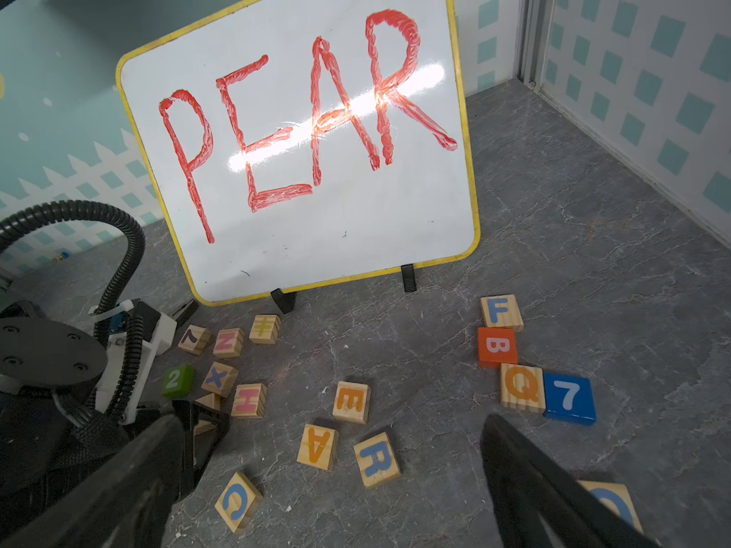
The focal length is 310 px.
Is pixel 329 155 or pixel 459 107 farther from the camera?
pixel 329 155

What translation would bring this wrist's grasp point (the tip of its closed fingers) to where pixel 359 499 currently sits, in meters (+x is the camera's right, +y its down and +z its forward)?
(0.004, 0.126, 0.164)

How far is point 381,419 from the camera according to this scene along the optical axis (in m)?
0.290

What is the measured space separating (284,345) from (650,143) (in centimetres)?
47.7

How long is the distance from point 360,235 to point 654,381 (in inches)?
10.63

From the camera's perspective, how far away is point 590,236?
0.345m

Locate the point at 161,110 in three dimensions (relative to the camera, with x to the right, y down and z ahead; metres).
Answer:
(-0.235, -0.176, 0.325)

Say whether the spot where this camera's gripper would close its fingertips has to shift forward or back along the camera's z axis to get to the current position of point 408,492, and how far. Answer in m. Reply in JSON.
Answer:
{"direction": "forward", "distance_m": 0.160}

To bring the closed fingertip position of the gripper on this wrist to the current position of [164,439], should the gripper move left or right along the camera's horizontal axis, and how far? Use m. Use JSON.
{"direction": "left", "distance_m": 0.045}

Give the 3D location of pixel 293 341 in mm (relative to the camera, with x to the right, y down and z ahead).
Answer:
(-87, 74, 359)

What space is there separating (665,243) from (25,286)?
1.067m

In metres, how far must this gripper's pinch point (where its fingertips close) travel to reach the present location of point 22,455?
0.172

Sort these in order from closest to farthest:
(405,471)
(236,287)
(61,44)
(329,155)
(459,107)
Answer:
(405,471), (459,107), (329,155), (236,287), (61,44)

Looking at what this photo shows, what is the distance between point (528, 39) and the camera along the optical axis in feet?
1.696

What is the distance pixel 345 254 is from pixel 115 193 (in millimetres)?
565

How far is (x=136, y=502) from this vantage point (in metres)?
0.068

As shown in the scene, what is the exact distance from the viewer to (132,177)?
57.1cm

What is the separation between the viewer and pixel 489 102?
523 mm

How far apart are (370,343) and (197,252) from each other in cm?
24.3

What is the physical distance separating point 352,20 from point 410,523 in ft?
1.356

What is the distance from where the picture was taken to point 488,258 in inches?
14.14

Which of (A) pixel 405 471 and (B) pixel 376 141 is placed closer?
(A) pixel 405 471

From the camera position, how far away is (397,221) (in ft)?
1.127

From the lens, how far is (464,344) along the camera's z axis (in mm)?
311

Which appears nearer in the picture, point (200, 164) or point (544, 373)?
point (544, 373)

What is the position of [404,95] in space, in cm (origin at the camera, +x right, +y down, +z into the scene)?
(3.7, -16.6, 30.8)

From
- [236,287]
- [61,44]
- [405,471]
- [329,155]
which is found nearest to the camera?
[405,471]
